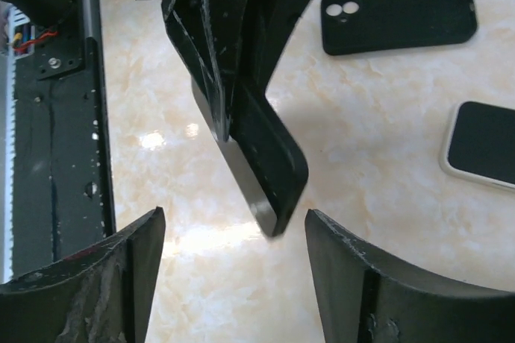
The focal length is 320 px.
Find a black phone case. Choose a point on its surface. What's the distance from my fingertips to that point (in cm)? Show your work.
Where the fingertips would meet: at (235, 217), depth ~ 14.9 cm
Black phone case: at (401, 19), depth ~ 34.0 cm
Forward = object depth - fingertip depth = 34.0 - 14.9 = 19.1 cm
Right of the fingertips ~ 17.1 cm
Down from the fingertips ~ -18.4 cm
Distance = sqrt(forward**2 + right**2 + down**2) = sqrt(19.1**2 + 17.1**2 + (-18.4)**2) = 31.6 cm
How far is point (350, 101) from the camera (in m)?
0.335
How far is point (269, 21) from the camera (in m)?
0.149
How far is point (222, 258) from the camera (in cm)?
32.4
